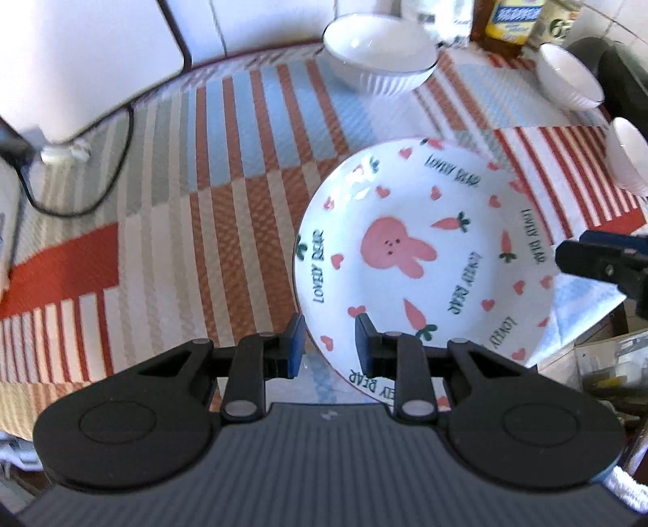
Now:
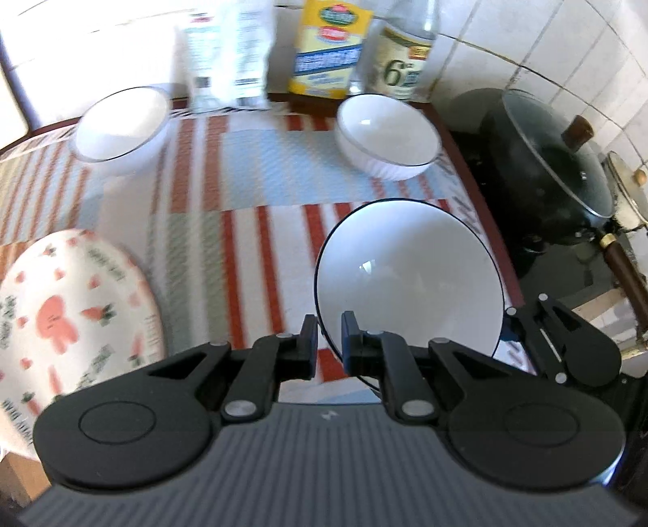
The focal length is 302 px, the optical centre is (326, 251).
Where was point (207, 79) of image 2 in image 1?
[433, 17]
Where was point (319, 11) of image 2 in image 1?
out of view
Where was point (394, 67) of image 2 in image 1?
[558, 24]
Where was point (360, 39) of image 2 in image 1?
[543, 2]
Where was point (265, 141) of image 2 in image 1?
[487, 74]
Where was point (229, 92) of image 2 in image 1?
[449, 30]
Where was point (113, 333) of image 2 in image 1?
[475, 237]
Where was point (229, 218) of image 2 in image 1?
[501, 135]
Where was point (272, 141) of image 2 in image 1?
[491, 75]
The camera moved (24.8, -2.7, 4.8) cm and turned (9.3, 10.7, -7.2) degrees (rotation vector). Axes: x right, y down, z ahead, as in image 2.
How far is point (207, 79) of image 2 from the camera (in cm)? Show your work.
Match in image 1: (433, 17)
Lens distortion: too large to triangulate
Depth by eye ~ 29.2 cm
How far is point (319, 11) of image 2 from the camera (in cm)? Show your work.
Match in image 1: out of view, so can't triangulate
Depth by eye ~ 23.7 cm
